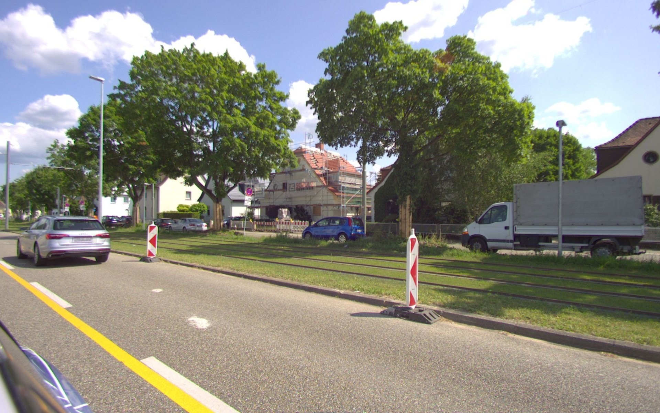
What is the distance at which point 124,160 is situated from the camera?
130 feet

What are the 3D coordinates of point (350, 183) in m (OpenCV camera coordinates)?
(3.01, -2.51, 39.97)

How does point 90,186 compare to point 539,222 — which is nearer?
point 539,222

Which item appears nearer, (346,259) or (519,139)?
(346,259)

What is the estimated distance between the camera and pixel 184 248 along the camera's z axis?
56.4 ft

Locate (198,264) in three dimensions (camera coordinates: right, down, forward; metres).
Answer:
(-3.83, 1.74, 10.36)

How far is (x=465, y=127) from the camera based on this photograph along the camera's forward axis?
1733cm

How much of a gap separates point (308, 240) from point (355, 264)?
7.94m

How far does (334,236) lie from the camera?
19146 millimetres

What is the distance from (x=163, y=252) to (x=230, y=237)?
834 cm

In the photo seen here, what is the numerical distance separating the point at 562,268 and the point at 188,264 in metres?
11.1

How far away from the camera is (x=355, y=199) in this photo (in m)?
38.4

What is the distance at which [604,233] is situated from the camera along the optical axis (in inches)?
451

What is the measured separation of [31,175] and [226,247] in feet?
230

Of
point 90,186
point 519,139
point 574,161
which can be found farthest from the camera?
point 90,186

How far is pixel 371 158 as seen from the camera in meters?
18.7

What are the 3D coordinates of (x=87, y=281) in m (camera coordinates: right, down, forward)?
(-5.30, 1.64, 7.65)

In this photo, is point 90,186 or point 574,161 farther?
point 90,186

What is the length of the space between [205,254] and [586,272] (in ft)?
41.8

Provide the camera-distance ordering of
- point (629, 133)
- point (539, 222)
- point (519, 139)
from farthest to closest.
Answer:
point (629, 133), point (519, 139), point (539, 222)

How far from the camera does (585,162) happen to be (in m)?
40.2

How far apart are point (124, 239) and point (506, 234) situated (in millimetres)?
13331

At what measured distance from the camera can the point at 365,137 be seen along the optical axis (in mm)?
19531
